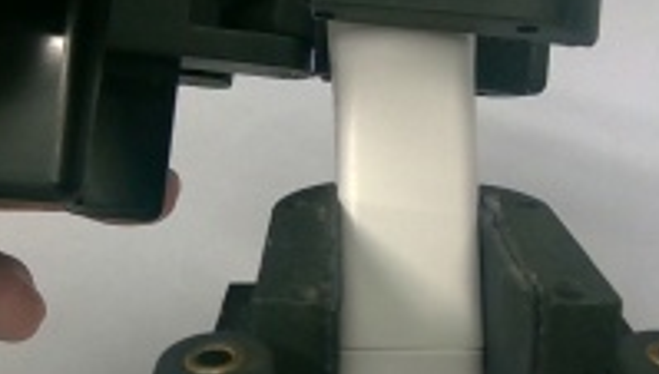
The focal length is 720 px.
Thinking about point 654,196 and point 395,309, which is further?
point 654,196

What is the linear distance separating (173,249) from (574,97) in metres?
0.151

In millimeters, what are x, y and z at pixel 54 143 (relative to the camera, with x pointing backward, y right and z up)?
(-104, -39, 6)

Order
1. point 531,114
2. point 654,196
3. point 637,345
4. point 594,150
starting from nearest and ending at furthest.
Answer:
point 637,345 → point 654,196 → point 594,150 → point 531,114

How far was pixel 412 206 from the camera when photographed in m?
0.085

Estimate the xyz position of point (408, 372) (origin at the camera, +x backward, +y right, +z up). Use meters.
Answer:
(-0.085, 0.009, -0.022)

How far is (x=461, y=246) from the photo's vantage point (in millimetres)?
85

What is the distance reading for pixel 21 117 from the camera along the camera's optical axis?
10.5 centimetres

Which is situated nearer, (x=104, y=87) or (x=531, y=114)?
(x=104, y=87)

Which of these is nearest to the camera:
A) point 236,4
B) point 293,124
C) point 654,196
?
point 236,4

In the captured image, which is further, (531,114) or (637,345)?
(531,114)

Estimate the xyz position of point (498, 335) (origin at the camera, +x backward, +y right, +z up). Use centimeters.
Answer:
(-8.1, 1.9, -1.7)

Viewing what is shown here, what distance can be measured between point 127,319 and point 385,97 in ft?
0.625

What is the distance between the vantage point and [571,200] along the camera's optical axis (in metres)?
0.211

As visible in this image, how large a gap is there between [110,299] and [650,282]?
0.181 metres

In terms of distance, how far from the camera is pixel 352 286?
0.085 metres

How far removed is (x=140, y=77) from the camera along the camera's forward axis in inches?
5.46

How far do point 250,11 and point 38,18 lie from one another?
39 mm

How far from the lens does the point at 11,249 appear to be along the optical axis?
0.306 m

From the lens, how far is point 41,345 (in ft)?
0.851

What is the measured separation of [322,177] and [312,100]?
1.78 inches

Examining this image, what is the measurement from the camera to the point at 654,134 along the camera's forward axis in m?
0.216

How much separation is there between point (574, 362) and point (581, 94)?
0.186 m
